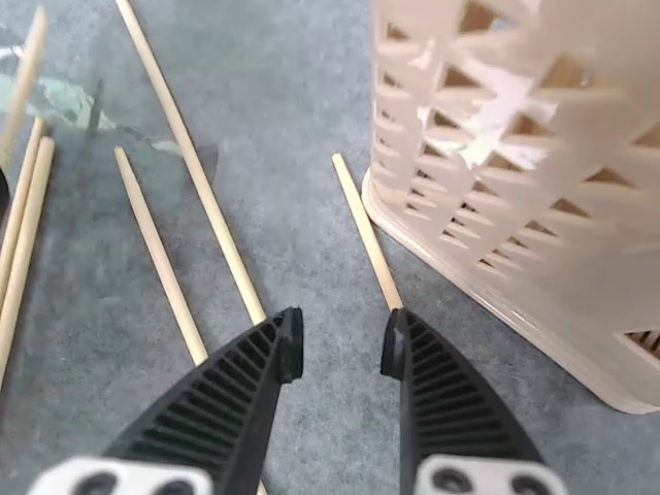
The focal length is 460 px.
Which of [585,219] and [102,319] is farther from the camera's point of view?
[102,319]

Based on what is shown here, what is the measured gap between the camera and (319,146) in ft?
0.69

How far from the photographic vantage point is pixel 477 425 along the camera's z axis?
8.8 centimetres

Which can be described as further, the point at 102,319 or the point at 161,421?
the point at 102,319

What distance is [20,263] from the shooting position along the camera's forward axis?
200 millimetres

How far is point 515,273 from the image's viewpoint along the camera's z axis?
0.15 m

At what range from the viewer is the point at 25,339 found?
7.75 inches

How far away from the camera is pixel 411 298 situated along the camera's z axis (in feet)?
0.64

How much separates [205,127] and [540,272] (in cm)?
15.9

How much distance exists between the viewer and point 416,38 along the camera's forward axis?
0.290 ft

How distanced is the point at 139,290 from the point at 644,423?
0.688 ft

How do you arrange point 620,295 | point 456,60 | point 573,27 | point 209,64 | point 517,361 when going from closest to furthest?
1. point 573,27
2. point 456,60
3. point 620,295
4. point 517,361
5. point 209,64

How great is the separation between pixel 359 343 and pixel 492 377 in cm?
5.4

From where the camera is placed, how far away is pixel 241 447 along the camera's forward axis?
0.08 m

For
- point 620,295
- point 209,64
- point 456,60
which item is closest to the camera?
point 456,60

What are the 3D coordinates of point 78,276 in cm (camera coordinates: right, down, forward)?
(-11.3, 1.2, 20.2)

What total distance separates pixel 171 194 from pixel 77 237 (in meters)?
0.04

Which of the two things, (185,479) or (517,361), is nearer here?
(185,479)

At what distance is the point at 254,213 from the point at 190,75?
7.8 cm

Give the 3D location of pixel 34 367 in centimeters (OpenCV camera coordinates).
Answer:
(-12.7, 5.0, 19.4)

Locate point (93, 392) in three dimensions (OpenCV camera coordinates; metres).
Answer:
(-0.101, 0.059, 0.191)

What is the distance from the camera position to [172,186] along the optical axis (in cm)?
21.0

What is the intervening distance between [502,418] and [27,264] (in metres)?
0.20
